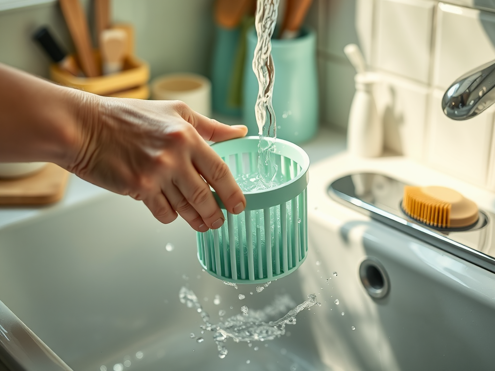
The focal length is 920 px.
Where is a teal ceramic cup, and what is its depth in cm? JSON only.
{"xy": [286, 87], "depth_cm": 125.7}
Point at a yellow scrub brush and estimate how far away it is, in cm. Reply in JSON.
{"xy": [439, 207], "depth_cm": 107.9}
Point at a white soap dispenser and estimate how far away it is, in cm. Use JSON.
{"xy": [364, 111], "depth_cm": 123.0}
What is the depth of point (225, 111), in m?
1.405
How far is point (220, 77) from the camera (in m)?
1.393
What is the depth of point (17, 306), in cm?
114.8
